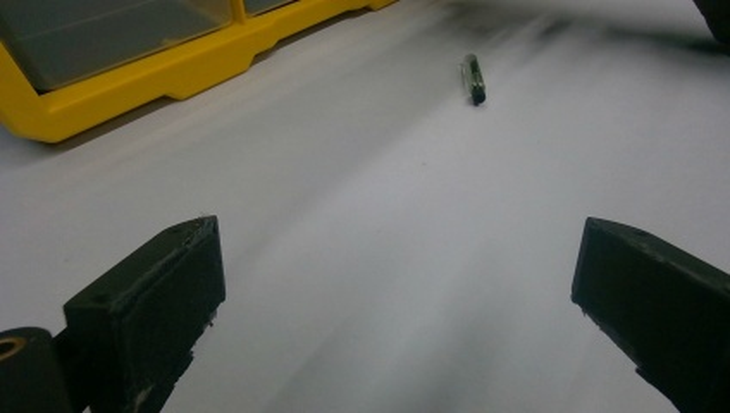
The depth of the surface at column 229, row 30 is 0.234 m.
Looking through the camera, the surface at column 162, row 124 is about 0.208 m away.
In this image, the depth of the surface at column 433, row 160 is roughly 0.202 m.
The distance from the camera to the surface at column 711, row 362 is 0.061 m.
The real-world distance between the surface at column 687, row 233 and the surface at column 229, row 30 is approximately 0.277 m.
